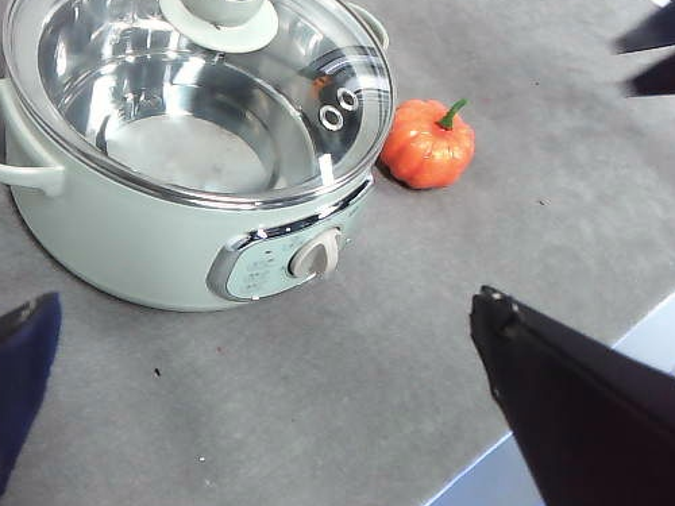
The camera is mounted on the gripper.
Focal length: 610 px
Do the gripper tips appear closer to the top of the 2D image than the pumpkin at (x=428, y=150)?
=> no
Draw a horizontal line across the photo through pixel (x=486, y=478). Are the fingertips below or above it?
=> above
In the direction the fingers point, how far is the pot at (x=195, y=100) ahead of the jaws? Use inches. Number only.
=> 15.3
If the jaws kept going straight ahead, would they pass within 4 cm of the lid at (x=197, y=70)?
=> no
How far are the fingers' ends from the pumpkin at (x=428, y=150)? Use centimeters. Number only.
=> 41.2
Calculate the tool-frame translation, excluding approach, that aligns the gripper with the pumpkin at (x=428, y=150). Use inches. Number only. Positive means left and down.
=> [-5.3, 3.2]
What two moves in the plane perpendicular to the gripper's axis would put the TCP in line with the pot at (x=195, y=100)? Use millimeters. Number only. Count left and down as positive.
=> [62, 40]
